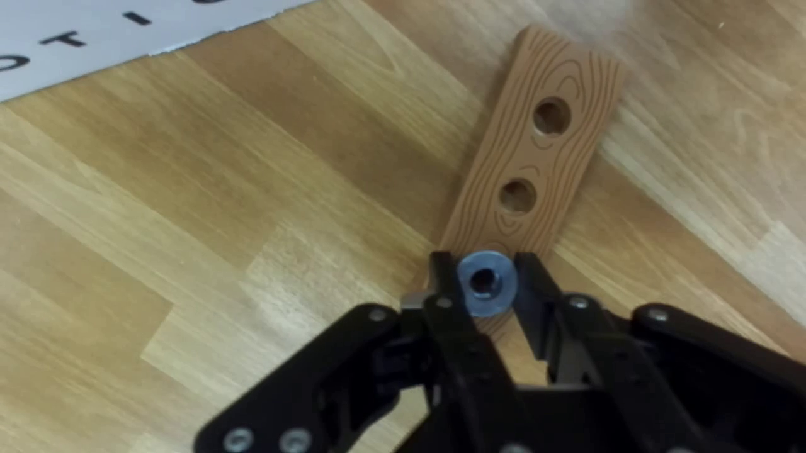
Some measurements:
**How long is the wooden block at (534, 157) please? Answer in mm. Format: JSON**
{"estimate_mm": 79}

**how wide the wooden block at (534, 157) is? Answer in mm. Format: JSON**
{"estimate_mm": 40}

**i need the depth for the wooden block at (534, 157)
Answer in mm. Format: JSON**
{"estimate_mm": 171}

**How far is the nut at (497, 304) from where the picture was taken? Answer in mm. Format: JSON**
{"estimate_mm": 171}

